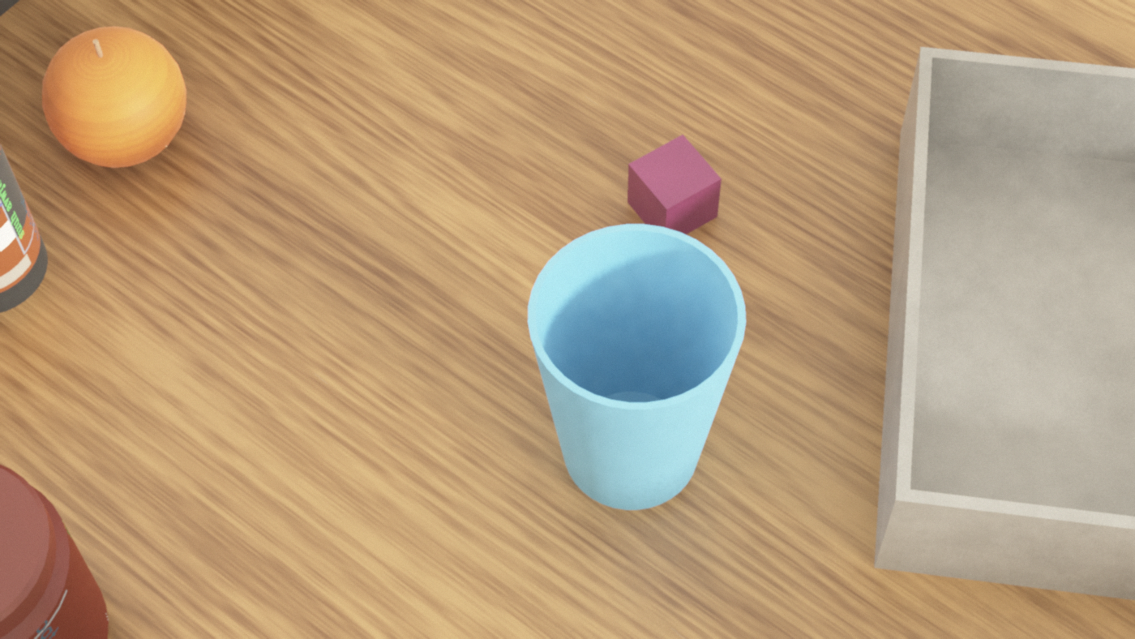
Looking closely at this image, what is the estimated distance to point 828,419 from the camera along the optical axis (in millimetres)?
835

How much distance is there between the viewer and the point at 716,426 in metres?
0.833

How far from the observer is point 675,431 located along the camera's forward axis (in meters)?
0.739

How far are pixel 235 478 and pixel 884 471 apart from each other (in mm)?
280

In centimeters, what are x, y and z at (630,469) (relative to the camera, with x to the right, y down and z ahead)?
(2.6, 6.1, 76.8)

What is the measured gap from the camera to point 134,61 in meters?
0.869

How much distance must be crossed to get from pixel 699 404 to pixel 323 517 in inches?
7.30

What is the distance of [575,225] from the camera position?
2.919 feet

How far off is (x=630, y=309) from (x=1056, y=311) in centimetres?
20.7

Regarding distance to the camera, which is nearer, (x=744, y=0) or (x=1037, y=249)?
(x=1037, y=249)

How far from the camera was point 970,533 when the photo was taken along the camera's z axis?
0.758m

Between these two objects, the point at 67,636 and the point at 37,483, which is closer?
the point at 67,636

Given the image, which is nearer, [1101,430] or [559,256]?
[559,256]

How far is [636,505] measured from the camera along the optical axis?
0.807 metres

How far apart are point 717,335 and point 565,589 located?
0.126 meters

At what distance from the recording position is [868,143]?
91.3 cm

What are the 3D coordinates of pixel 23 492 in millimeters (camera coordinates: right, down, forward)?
(-205, 65, 713)
